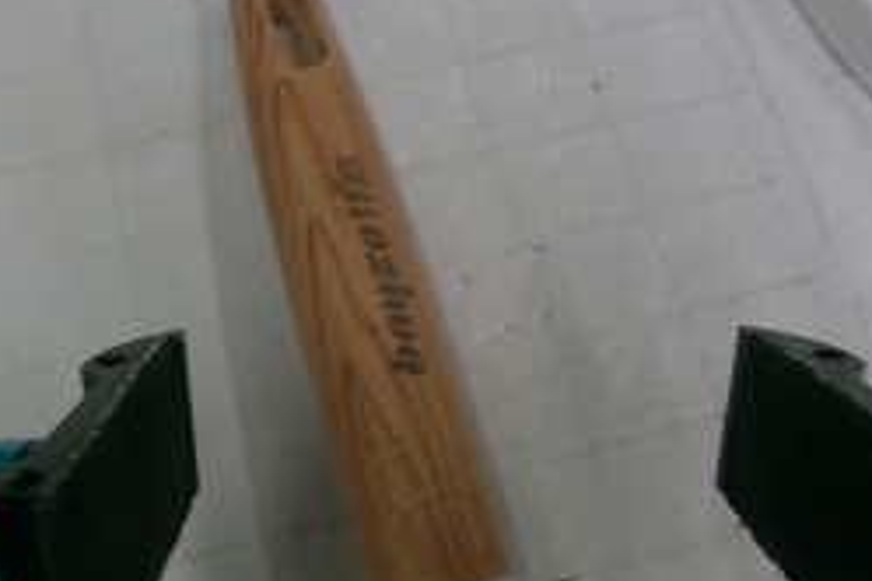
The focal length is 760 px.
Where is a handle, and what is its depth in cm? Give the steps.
Location: (400, 439)
Edge pixels: (293, 309), (421, 271)
Size in the image = sqrt((421 - 293)**2 + (309 - 271)**2) = 134 px
Physical size ~ 2.0 cm
Distance = focal length * physical size / size in the image = 760 * 2.0 / 134 = 11.3 cm
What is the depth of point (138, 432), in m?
0.08
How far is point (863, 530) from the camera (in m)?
0.08
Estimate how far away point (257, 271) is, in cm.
13.7
